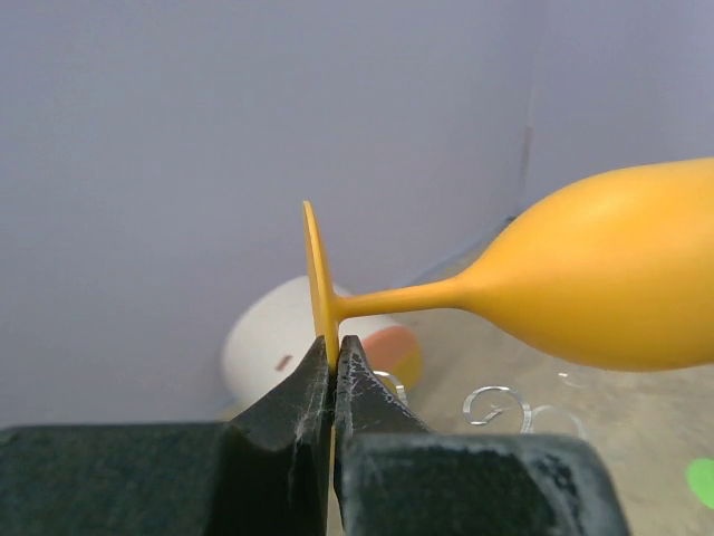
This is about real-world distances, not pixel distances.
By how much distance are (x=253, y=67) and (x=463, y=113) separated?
1.383 ft

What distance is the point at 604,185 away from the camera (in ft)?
0.48

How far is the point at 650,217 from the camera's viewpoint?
5.13 inches

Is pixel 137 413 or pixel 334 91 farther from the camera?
pixel 137 413

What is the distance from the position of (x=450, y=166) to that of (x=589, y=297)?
763mm

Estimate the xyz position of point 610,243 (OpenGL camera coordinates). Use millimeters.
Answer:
(75, 8, -131)

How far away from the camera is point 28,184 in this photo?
1.499ft

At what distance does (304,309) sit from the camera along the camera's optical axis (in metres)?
0.57

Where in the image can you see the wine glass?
(608, 278)

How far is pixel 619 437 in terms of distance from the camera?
64.8cm

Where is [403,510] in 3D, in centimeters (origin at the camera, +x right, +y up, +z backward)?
(0.3, -1.6, -2.9)

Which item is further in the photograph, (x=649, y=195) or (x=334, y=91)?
(x=334, y=91)

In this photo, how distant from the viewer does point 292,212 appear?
0.68 meters

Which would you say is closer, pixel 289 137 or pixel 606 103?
pixel 289 137

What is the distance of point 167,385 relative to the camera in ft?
2.26

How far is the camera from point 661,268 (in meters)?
0.13

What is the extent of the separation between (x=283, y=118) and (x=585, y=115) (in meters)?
0.60

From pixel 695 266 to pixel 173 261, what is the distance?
1.948 feet
